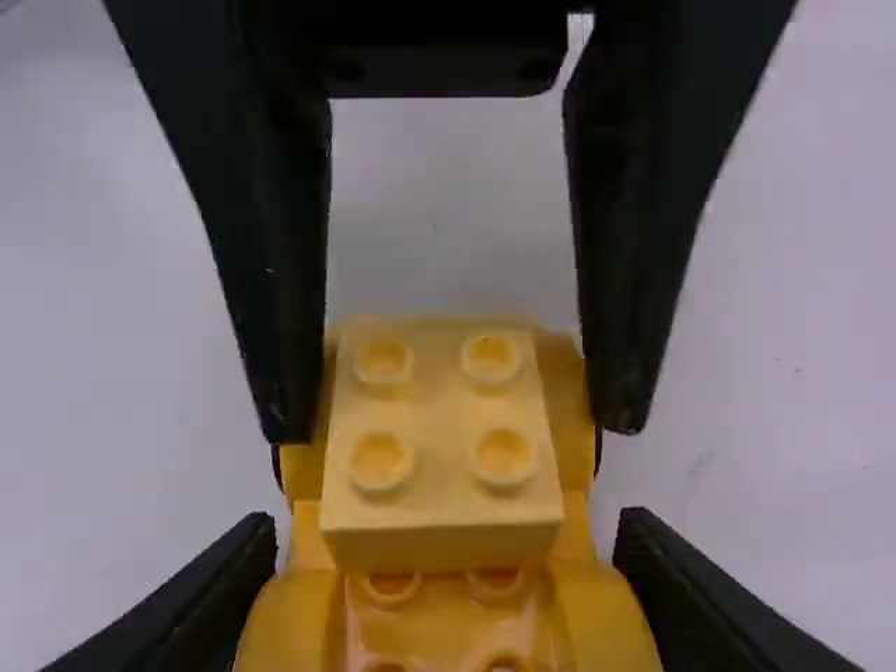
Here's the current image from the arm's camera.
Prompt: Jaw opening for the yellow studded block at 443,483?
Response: Best guess: 32 millimetres.

